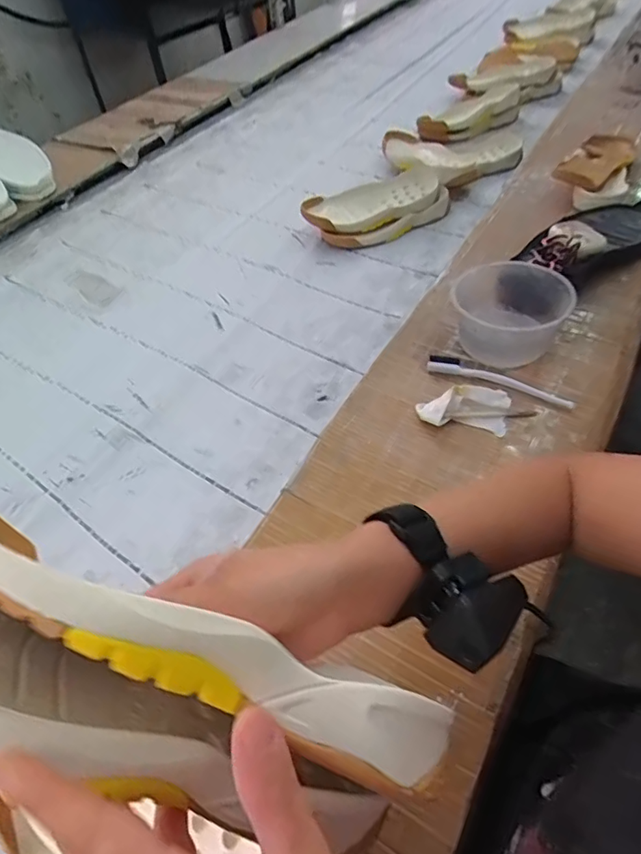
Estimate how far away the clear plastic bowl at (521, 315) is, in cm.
63.8
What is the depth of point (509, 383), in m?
0.614
